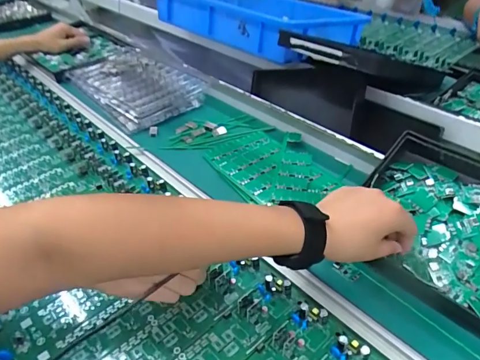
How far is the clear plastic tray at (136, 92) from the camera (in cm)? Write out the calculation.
Edge pixels: (66, 74), (206, 87)
Real span ≈ 27.2 cm
Span in pixels = √((206 − 66)² + (87 − 74)²) = 141 px
Focal length ≈ 390 px
Depth = focal length × real span / span in pixels = 390 × 27.2 / 141 = 75.2 cm
